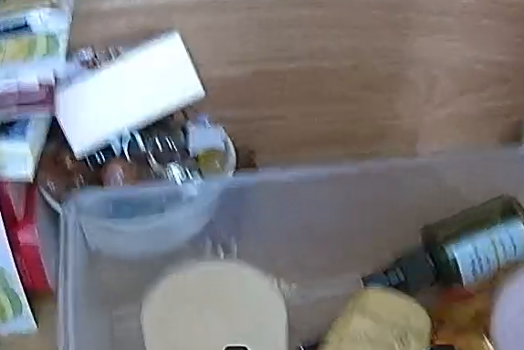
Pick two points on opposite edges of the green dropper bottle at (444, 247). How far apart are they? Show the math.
Real size ≈ 3.6 cm
Opposite edges: (434, 223), (461, 287)
Size in pixels = √((461 - 434)² + (287 - 223)²) = 69 px
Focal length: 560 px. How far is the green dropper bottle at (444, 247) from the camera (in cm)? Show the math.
Distance from the camera = focal length · real size / size in pixels = 560 · 3.6 / 69 = 29.2 cm
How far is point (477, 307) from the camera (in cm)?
26.2
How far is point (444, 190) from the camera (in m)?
0.296
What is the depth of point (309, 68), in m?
0.352
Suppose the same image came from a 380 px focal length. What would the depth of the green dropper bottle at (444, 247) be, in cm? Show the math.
Distance from the camera = focal length · real size / size in pixels = 380 · 3.6 / 69 = 19.8 cm
